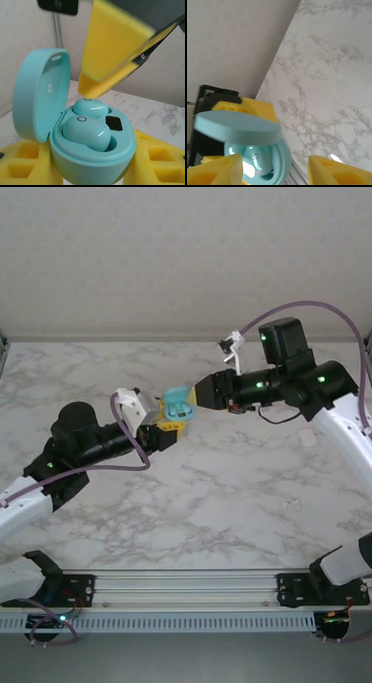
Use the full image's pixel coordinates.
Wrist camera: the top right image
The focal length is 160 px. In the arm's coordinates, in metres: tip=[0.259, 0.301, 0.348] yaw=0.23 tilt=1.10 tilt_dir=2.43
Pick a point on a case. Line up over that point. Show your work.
Case: pixel (278, 164)
Where the gripper would land: (287, 161)
Gap right in the image ≈ -0.007 m
Gap up in the image ≈ -0.002 m
Image right, in the arm's axes = (cos(yaw), sin(yaw)) = (cos(0.23), sin(0.23)) = (0.974, 0.228)
Image up, in the arm's axes = (-sin(yaw), cos(yaw)) = (-0.228, 0.974)
Move = gap right * image right + gap up * image up = -0.007 * (0.974, 0.228) + (-0.002) * (-0.228, 0.974) = (-0.006, -0.004) m
Target = tip + move = (0.259, 0.301) + (-0.006, -0.004) = (0.253, 0.297) m
Length of the move = sqrt((-0.006)^2 + (-0.004)^2) = 0.007 m
Already lined up (within 0.02 m)? 0.007 < 0.02, so yes
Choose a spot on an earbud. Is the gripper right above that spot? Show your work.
Earbud: pixel (253, 158)
Where the gripper would land: (287, 161)
Gap right in the image ≈ -0.020 m
Gap up in the image ≈ 0.002 m
Image right, in the arm's axes = (cos(yaw), sin(yaw)) = (cos(0.23), sin(0.23)) = (0.974, 0.228)
Image up, in the arm's axes = (-sin(yaw), cos(yaw)) = (-0.228, 0.974)
Move = gap right * image right + gap up * image up = -0.020 * (0.974, 0.228) + 0.002 * (-0.228, 0.974) = (-0.020, -0.003) m
Target = tip + move = (0.259, 0.301) + (-0.020, -0.003) = (0.239, 0.298) m
Length of the move = sqrt((-0.020)^2 + (-0.003)^2) = 0.02022 m
Lined up (within 0.02 m)? 0.02022 >= 0.02, so no
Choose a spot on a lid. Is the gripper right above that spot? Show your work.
Lid: pixel (235, 128)
Where the gripper would land: (287, 161)
Gap right in the image ≈ 0.001 m
Gap up in the image ≈ 0.016 m
Image right, in the arm's axes = (cos(yaw), sin(yaw)) = (cos(0.23), sin(0.23)) = (0.974, 0.228)
Image up, in the arm's axes = (-sin(yaw), cos(yaw)) = (-0.228, 0.974)
Move = gap right * image right + gap up * image up = 0.001 * (0.974, 0.228) + 0.016 * (-0.228, 0.974) = (-0.003, 0.016) m
Target = tip + move = (0.259, 0.301) + (-0.003, 0.016) = (0.256, 0.317) m
Length of the move = sqrt((-0.003)^2 + 0.016^2) = 0.016 m
Lined up (within 0.02 m)? 0.016 < 0.02, so yes
